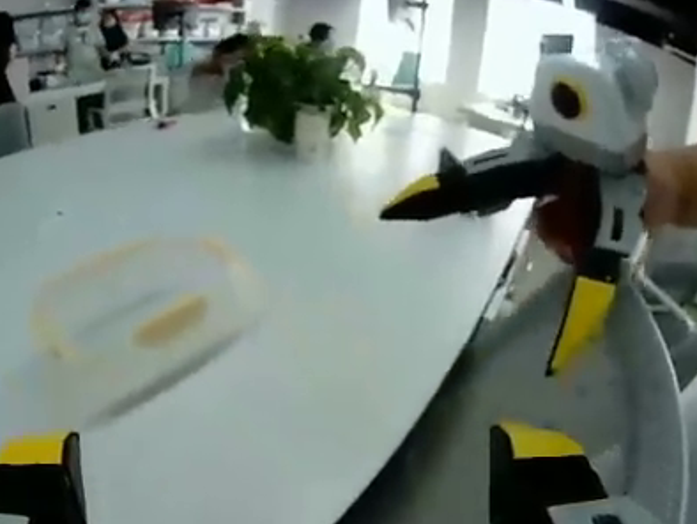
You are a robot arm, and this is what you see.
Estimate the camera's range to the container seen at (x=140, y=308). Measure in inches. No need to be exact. 13
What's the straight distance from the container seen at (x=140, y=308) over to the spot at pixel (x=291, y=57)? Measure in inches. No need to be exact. 27
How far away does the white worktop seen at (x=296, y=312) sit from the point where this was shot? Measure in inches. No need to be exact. 15
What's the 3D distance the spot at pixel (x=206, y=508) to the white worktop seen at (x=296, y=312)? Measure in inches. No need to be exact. 9
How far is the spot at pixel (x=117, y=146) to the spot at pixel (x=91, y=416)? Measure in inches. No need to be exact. 33
